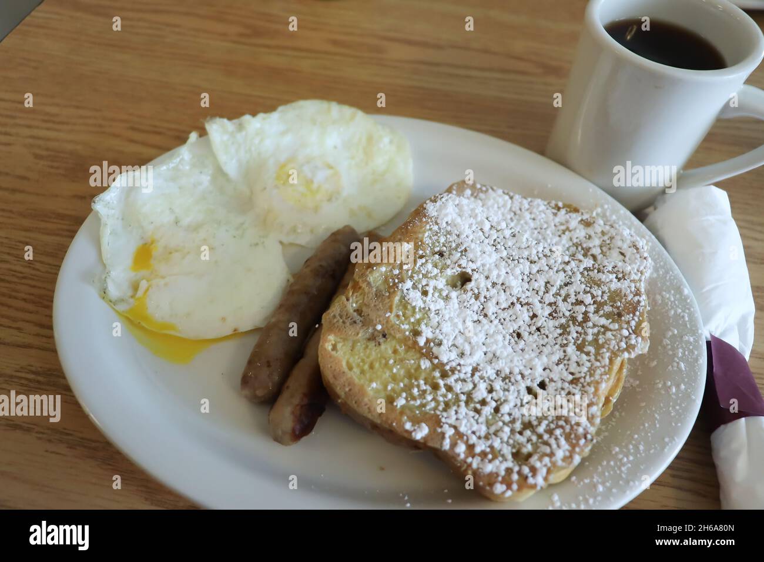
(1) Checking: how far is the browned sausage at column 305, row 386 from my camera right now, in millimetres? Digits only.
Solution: 289
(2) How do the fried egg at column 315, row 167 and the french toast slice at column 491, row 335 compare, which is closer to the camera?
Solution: french toast slice
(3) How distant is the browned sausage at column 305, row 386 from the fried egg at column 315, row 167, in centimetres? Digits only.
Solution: 13.1
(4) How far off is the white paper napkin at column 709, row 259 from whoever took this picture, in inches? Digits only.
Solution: 13.2
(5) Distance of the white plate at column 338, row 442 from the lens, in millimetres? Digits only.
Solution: 293
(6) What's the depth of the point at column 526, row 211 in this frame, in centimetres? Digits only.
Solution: 34.4
